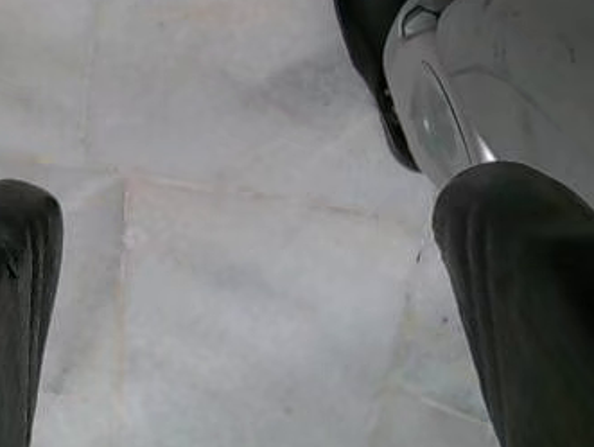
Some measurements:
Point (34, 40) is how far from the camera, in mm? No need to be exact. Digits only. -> 619
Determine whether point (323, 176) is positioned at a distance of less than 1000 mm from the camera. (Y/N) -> Y
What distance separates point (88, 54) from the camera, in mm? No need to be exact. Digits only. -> 623
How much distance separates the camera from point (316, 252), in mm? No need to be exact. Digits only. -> 683
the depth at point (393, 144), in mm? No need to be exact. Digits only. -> 635
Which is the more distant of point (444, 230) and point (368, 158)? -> point (368, 158)
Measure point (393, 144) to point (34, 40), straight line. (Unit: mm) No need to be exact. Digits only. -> 328
